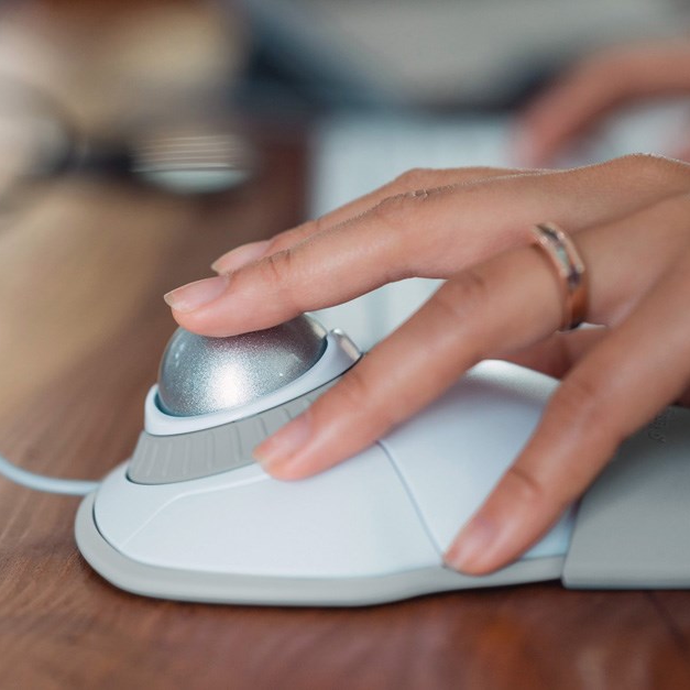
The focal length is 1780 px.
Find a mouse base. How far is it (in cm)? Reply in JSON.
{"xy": [285, 586], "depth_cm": 46.6}
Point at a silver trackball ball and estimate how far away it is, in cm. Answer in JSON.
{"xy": [234, 367], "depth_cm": 50.8}
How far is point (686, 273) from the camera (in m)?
0.49
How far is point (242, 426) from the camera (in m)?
0.50
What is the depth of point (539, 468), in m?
0.48
